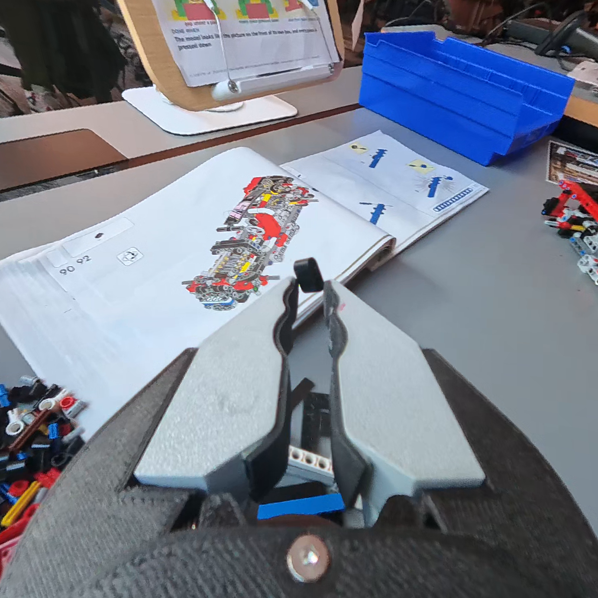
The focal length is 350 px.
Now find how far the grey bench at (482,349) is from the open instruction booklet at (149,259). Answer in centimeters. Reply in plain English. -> Around 27.8 cm, point to point.
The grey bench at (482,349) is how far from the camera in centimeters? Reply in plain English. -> 27.7 cm.
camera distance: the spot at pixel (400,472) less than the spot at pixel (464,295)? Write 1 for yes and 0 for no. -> 1
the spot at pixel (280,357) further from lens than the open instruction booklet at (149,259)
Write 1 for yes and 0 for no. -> 0
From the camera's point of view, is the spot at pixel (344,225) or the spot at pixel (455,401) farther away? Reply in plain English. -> Probably the spot at pixel (344,225).
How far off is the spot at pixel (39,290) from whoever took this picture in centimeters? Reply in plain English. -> The spot at pixel (39,290) sits about 26.1 cm away.
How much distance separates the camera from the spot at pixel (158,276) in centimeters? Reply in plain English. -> I'd say 27.3 cm.
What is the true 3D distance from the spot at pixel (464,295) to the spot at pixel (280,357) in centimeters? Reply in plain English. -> The distance is about 28.0 cm.
